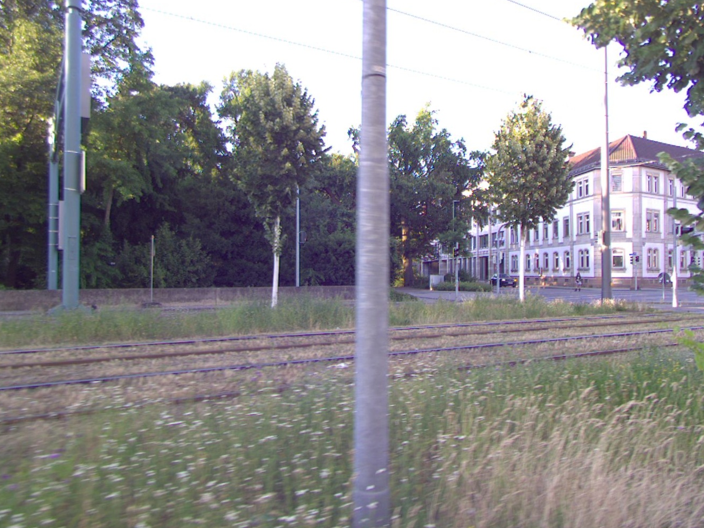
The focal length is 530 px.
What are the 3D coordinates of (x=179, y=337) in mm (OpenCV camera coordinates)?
(-3201, 1299, 9739)

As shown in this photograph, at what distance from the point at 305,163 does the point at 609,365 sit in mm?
10454

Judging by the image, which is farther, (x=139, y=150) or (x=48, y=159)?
(x=139, y=150)

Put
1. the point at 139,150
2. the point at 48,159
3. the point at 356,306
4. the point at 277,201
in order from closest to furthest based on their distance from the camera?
1. the point at 356,306
2. the point at 277,201
3. the point at 48,159
4. the point at 139,150

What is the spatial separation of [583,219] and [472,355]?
5490cm

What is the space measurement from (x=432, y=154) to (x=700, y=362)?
5072cm

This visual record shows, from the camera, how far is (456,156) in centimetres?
5270

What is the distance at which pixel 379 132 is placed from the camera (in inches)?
106

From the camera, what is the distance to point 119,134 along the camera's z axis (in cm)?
2480

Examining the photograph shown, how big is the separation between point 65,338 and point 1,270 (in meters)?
23.1

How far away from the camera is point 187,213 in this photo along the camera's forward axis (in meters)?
25.3

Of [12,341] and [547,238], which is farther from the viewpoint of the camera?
[547,238]

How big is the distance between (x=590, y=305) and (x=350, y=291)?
1702 cm

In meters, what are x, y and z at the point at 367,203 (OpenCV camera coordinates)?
(0.08, -0.30, 2.65)

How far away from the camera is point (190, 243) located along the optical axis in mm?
25196

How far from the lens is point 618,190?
176 ft

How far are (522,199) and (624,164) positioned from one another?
41102 millimetres

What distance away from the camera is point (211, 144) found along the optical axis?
4979 cm

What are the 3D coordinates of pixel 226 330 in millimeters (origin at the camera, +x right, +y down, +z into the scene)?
(-2623, 1339, 10954)

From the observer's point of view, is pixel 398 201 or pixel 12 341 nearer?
pixel 12 341

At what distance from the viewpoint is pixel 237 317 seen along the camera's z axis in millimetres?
11549

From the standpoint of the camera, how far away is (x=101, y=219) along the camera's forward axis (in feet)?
81.3

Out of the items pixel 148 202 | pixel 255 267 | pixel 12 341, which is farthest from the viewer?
pixel 148 202
